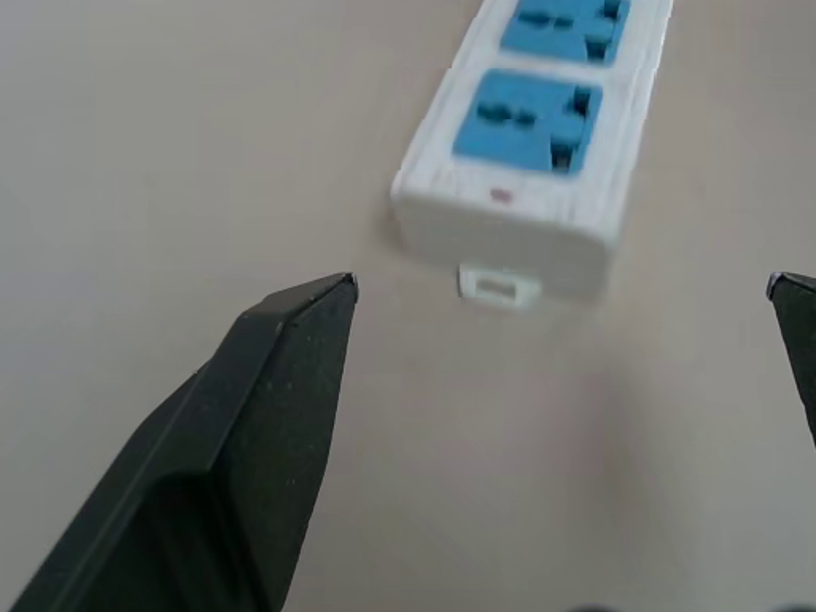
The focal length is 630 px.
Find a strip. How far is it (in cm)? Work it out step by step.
Pixel: (551, 104)
Edges: (461, 44), (650, 87)
Apparent size = sqrt((650 - 461)^2 + (87 - 44)^2) = 194 px
Real size ≈ 5.3 cm
Distance from the camera = focal length * real size / apparent size = 630 * 5.3 / 194 = 17.2 cm
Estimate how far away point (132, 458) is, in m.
0.060
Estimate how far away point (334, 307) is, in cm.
9.4
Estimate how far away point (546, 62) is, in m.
0.168
